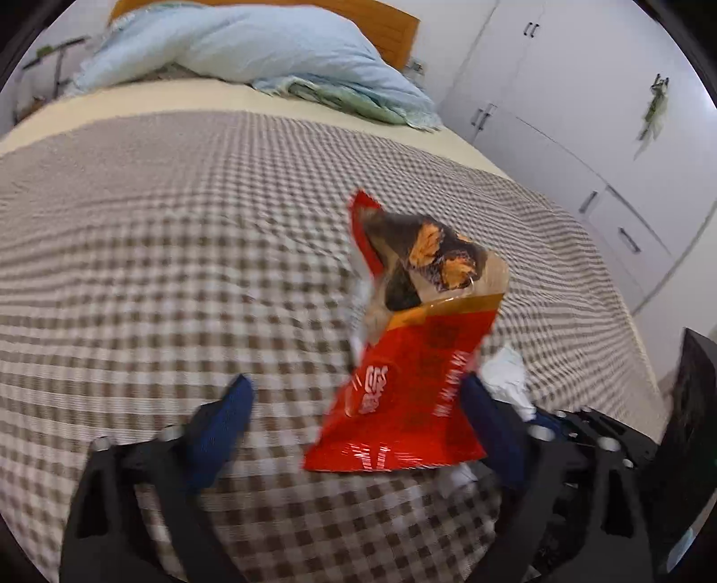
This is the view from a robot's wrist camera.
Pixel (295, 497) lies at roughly 9.4 centimeters from the camera.
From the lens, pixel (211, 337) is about 12.3 centimeters away.
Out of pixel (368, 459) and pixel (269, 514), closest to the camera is pixel (269, 514).
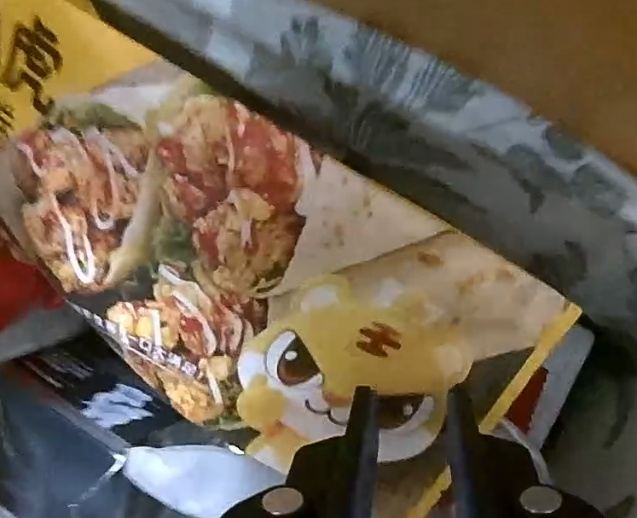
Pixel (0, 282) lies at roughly 15.5 centimeters from the camera.
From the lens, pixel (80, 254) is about 13.2 centimeters away.
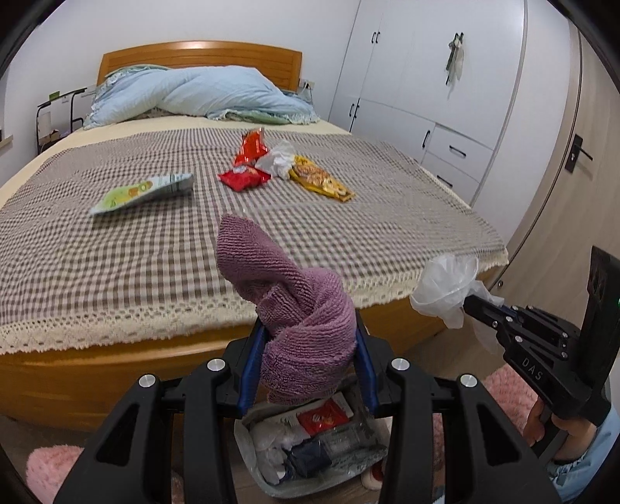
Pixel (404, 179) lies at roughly 69.6 centimeters from the camera.
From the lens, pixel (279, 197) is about 41.5 centimeters away.
